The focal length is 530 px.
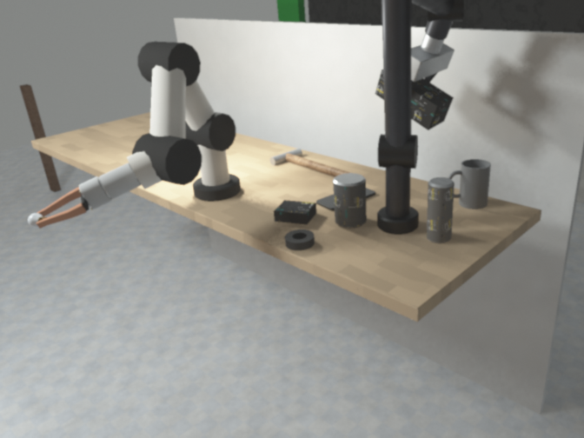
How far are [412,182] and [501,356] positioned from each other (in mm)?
709

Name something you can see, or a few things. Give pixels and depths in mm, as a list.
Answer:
- box (295, 212): 1250 mm
- can (349, 200): 1181 mm
- hammer (304, 162): 1591 mm

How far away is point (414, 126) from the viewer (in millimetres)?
1641

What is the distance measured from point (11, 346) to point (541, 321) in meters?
2.036

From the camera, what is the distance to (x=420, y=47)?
1.273 meters

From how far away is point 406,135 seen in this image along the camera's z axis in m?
1.085

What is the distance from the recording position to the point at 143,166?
1.095 metres

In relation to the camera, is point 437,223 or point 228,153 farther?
point 228,153

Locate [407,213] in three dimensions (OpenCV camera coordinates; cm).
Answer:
(25.6, -1.3, 116.9)

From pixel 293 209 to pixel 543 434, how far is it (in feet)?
3.572

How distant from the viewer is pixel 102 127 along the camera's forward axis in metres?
2.219

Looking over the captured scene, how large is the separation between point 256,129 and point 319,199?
949mm

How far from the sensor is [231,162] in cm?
169.7

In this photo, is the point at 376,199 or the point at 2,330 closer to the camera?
the point at 376,199

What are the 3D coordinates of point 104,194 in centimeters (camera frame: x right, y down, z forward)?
(-37.5, -5.0, 110.1)

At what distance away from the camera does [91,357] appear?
215.5 cm

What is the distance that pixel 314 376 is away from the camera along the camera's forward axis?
6.339 feet

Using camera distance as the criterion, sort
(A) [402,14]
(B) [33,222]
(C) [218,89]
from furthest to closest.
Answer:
(C) [218,89]
(B) [33,222]
(A) [402,14]
